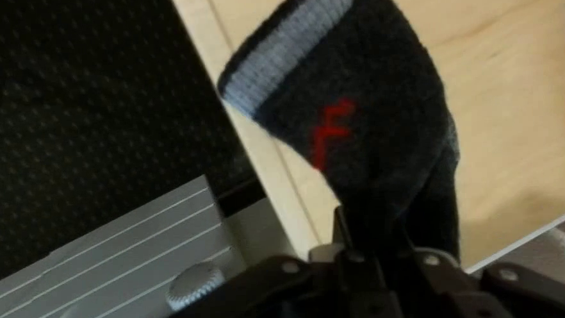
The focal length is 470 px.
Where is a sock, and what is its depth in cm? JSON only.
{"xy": [330, 77], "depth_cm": 13.1}
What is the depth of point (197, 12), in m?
0.280
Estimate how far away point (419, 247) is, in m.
0.147
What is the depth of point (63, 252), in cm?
82.8
